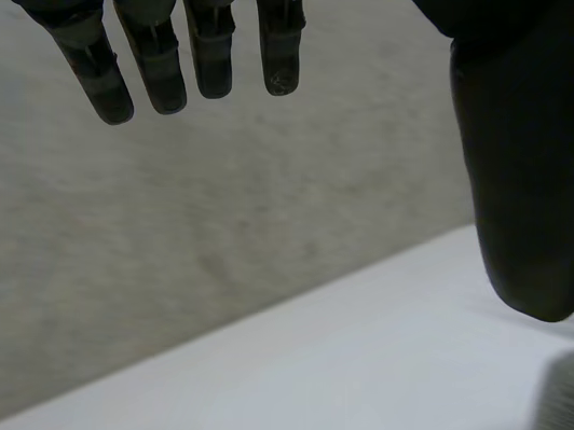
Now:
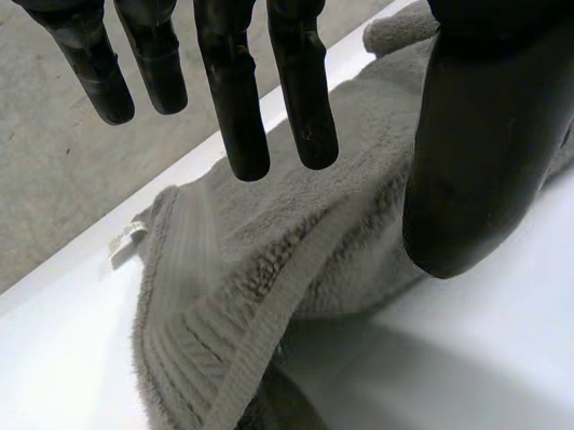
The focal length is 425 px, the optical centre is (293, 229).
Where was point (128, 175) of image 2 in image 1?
[98, 360]
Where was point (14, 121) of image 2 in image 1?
[8, 286]
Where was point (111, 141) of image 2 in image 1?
[95, 324]
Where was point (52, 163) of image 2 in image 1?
[26, 333]
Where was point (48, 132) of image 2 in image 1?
[36, 302]
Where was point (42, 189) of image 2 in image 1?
[3, 357]
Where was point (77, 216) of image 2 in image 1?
[25, 392]
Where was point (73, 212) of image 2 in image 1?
[24, 388]
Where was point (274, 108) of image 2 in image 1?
[265, 337]
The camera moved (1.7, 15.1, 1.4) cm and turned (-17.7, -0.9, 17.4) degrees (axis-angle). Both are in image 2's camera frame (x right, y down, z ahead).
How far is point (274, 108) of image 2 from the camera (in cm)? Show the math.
Same point in image 1: (265, 337)
Lens distortion: small
Corrected for the turn = (265, 337) rotated by (17.7, 0.9, -17.4) degrees = (285, 208)
Shift in y = 208 − 108 = 100 px
Pixels from centre = 208 − 229 = -21 px
Depth = (focal length × move down − pixels from centre × move ahead) ÷ shift = (425 × 15.1 − (-21) × 1.4) ÷ 100 = (6417.5 − (-29.4)) ÷ 100 = 6446.9 ÷ 100 = 64.5 cm
